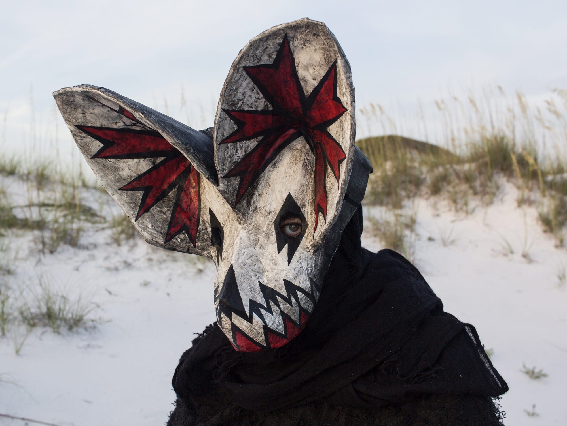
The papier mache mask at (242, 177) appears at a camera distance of 37.0 in.
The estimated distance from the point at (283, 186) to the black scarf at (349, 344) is 10.1 in.
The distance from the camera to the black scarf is 39.7 in.
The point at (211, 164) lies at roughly 37.0 in from the camera.
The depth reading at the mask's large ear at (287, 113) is 36.4 in.
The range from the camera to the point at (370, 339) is 39.4 in.
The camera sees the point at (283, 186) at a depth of 37.6 in.
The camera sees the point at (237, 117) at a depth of 35.2 in.
